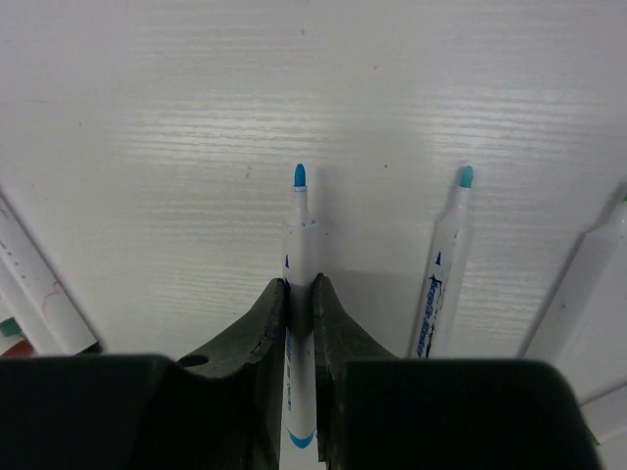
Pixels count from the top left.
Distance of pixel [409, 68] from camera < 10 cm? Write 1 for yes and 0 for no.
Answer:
0
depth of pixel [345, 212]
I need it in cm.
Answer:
15.0
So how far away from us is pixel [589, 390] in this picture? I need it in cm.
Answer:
14.7
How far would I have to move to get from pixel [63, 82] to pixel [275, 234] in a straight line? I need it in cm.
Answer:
10.9
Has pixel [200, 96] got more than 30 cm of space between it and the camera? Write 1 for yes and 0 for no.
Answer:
0
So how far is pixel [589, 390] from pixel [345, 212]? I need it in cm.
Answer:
11.6
